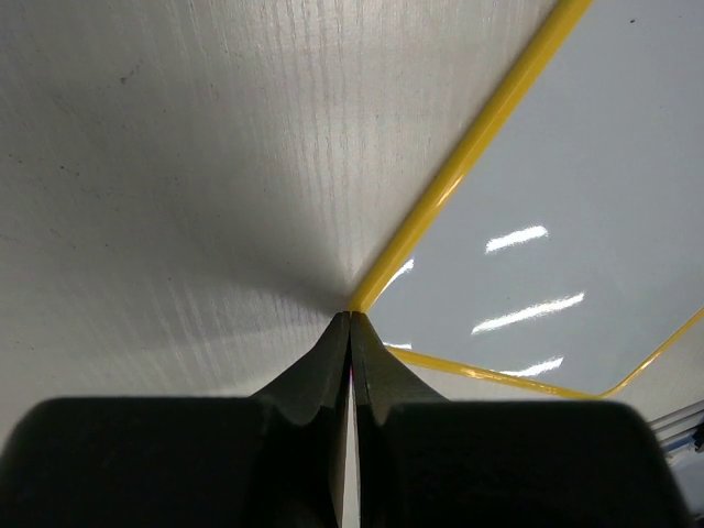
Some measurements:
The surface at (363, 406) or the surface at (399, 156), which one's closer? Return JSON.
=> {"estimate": "surface at (363, 406)"}
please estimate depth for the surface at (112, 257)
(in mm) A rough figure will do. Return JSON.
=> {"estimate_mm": 112}
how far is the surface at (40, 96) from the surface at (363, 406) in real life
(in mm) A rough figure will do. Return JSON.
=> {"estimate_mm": 89}
